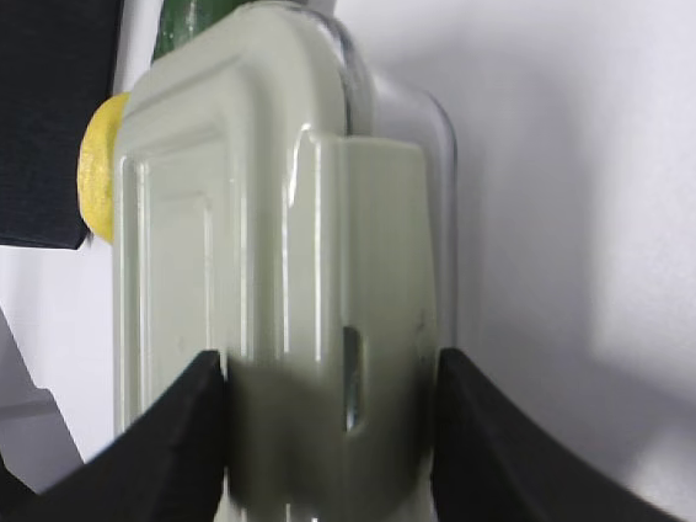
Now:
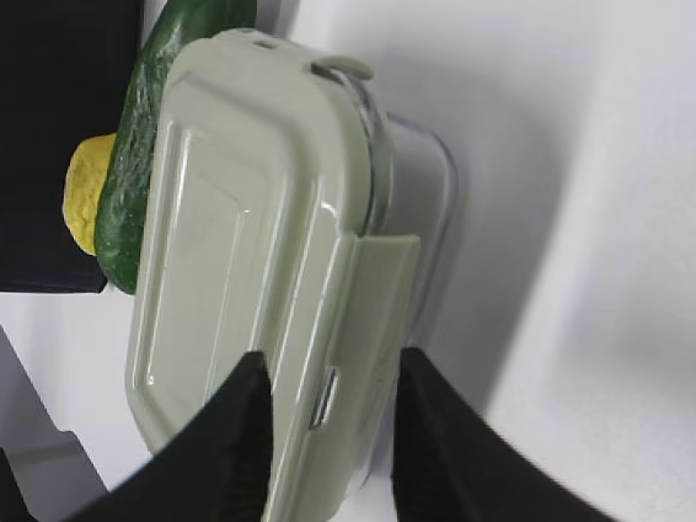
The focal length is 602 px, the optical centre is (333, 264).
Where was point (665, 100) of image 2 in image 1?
[677, 50]
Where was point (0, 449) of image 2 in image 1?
out of view
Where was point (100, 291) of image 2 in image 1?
[77, 247]
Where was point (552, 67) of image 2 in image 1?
[551, 10]
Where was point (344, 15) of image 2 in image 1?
out of view
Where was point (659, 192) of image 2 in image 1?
[662, 158]
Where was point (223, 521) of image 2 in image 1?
on the gripper
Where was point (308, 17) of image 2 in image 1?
out of view
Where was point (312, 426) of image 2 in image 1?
moved
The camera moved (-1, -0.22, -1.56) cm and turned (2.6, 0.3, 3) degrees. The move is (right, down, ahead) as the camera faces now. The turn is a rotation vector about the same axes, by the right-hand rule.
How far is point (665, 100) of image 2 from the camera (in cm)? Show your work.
Same point in image 1: (677, 50)
Lens distortion: small
Without the rotation = (677, 50) rotated by (-2.6, -0.3, -3) degrees = (657, 64)
Shift in y = 64 - 100 = -36 px
Pixels from centre = 64 - 264 = -200 px
Depth = (focal length · move down - pixels from centre · move ahead) / shift = (602 · (-0.22) - (-200) · (-1.56)) / (-36) = (-132.44 - 312) / (-36) = -444.44 / (-36) = 12.3 cm
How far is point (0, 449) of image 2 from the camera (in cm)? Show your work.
Same point in image 1: out of view, so can't triangulate
Estimated depth ≈ 64.0 cm
